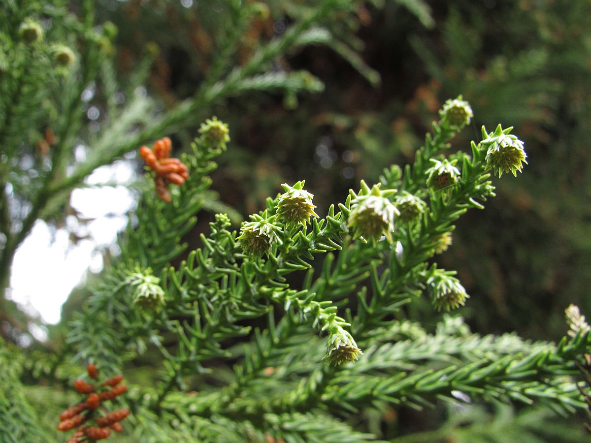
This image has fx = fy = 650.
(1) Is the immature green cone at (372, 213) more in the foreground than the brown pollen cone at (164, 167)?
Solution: Yes
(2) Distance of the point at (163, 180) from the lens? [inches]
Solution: Approximately 9.1 inches.
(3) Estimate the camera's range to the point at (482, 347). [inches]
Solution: Looks like 10.3 inches.
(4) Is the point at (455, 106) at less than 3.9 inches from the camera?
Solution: No
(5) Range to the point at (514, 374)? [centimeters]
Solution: 21.8 centimeters or so.
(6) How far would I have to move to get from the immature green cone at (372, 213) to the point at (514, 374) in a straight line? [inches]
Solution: 3.9 inches or so.
